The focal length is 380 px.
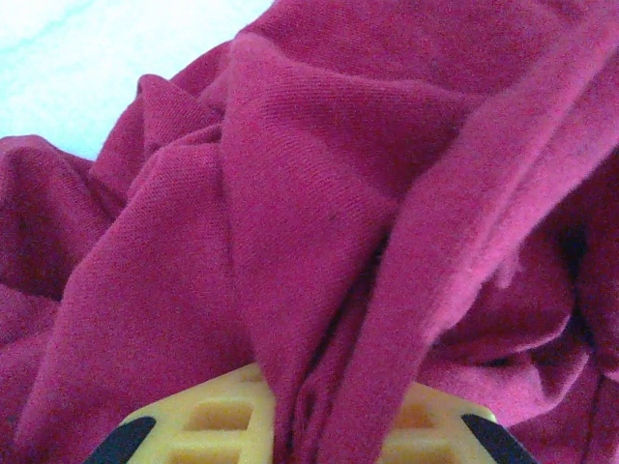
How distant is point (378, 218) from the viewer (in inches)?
2.67

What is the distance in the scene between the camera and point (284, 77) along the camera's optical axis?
75 mm

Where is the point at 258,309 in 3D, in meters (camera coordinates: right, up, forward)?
(-0.009, -0.015, 0.076)

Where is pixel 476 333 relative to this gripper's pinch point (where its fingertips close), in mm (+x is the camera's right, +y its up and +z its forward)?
(51, 5, 22)

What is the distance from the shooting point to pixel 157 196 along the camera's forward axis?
0.085 metres

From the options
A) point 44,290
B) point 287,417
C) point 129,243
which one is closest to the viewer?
point 287,417

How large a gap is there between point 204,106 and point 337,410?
86 mm

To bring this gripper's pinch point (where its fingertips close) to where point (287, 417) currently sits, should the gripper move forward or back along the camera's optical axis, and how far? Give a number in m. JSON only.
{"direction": "back", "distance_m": 0.027}

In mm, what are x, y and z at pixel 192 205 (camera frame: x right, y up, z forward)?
(-25, 6, 87)

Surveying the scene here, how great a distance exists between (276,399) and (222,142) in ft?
0.178

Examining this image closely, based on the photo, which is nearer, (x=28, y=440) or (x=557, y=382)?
(x=28, y=440)

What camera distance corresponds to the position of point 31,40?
5.49 inches

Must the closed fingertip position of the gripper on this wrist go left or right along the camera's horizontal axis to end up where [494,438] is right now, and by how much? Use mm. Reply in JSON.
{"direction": "right", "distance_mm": 28}

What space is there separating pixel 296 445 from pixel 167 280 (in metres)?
0.046

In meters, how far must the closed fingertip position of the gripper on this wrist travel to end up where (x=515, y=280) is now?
0.072

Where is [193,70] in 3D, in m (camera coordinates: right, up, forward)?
(-0.037, 0.055, 0.126)

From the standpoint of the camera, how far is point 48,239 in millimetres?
106

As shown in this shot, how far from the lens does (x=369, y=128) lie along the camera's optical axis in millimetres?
76

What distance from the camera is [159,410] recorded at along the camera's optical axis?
2.58 inches

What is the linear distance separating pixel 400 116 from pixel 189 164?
0.048m

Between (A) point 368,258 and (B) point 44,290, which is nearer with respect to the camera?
(A) point 368,258

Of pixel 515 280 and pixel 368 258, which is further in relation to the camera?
pixel 515 280

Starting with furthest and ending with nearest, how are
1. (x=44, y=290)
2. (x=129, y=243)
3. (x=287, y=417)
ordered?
1. (x=44, y=290)
2. (x=129, y=243)
3. (x=287, y=417)

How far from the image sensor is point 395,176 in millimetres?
78

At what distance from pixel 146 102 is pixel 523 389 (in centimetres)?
13.8

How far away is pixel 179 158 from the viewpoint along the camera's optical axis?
0.087 metres

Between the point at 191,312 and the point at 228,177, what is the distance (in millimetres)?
33
